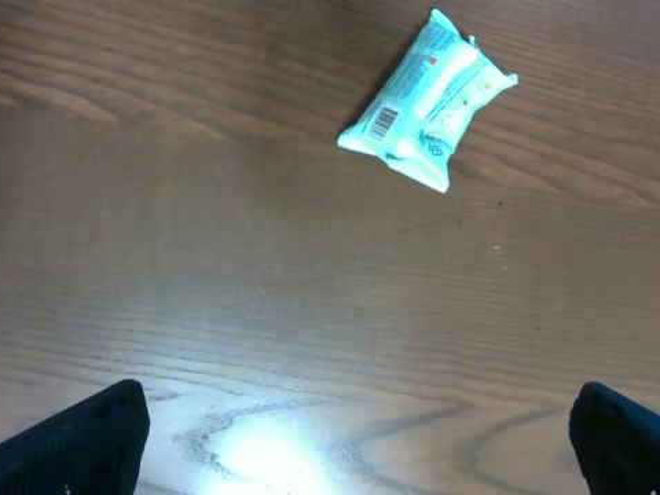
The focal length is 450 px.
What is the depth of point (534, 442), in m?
0.368
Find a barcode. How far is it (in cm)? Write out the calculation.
Position in the image: (388, 114)
Edge pixels: (375, 138), (391, 107)
Span in pixels = sqrt((391 - 375)^2 + (138 - 107)^2) = 35 px
True span ≈ 2.3 cm
Depth = focal length * true span / span in pixels = 450 * 2.3 / 35 = 29.6 cm
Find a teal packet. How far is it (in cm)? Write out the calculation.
Position in the image: (446, 81)
Edge pixels: (389, 167), (478, 48)
Span in pixels = sqrt((478 - 389)^2 + (167 - 48)^2) = 149 px
True span ≈ 10.6 cm
Depth = focal length * true span / span in pixels = 450 * 10.6 / 149 = 32.0 cm
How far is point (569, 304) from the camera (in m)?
0.376
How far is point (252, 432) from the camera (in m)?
0.321
